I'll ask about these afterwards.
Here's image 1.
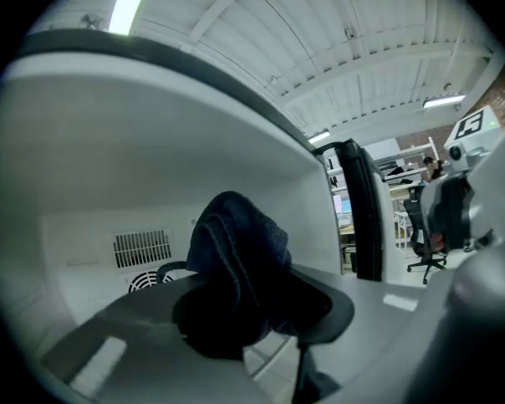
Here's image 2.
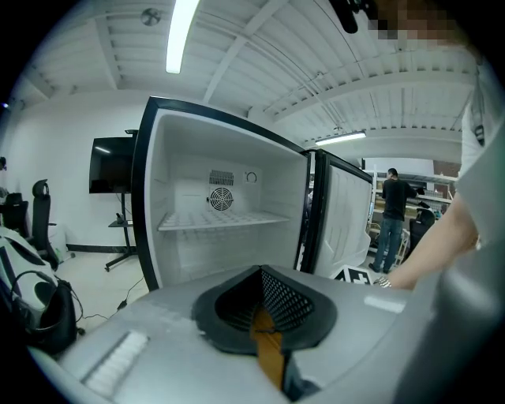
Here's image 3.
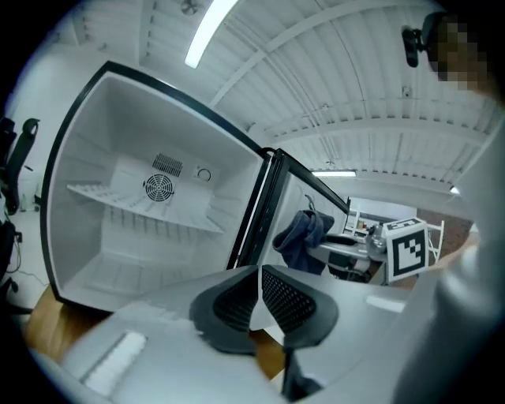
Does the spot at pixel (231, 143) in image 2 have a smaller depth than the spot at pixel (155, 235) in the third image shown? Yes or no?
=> yes
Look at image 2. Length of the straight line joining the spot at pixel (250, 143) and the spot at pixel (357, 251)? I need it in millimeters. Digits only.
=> 684
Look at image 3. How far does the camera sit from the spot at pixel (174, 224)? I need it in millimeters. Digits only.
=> 352
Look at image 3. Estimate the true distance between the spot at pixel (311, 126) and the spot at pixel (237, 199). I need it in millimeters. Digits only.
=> 2419
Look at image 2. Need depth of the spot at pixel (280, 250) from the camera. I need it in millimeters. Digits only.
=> 418
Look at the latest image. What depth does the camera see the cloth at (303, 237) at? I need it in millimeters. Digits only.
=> 184
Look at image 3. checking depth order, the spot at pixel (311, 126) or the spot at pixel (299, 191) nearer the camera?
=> spot at pixel (299, 191)
